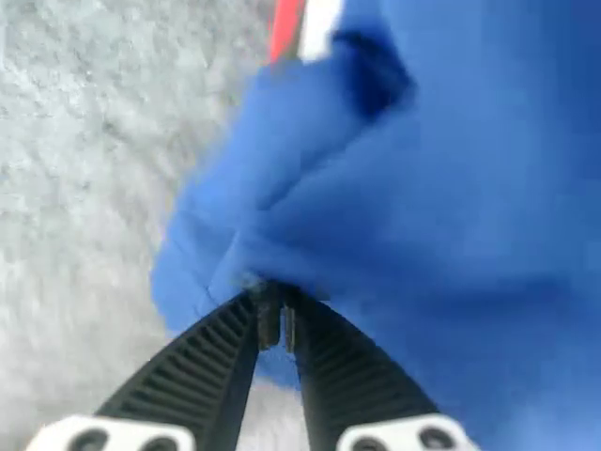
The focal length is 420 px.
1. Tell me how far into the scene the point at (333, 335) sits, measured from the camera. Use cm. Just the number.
10.8
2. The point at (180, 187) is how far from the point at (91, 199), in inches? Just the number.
1.6
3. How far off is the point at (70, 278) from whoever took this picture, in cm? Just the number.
20.5
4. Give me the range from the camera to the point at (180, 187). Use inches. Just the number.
7.2
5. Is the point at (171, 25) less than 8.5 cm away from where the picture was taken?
No.
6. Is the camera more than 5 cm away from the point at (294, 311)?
Yes.
